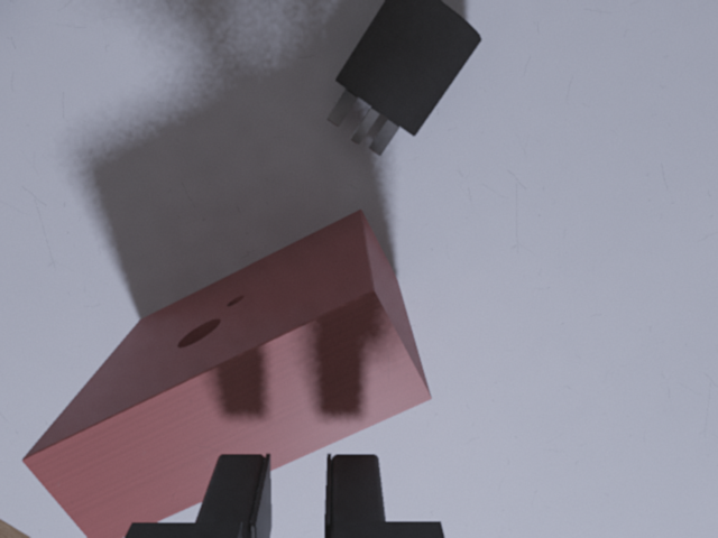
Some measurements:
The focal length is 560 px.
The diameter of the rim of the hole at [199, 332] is 1.8 cm.
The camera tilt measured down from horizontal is 71 deg.
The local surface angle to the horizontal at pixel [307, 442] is 0 deg.
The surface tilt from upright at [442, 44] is 86 deg.
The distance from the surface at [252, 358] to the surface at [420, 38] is 13.0 cm.
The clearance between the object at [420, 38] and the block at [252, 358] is 2.7 cm.
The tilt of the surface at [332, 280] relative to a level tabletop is 90 deg.
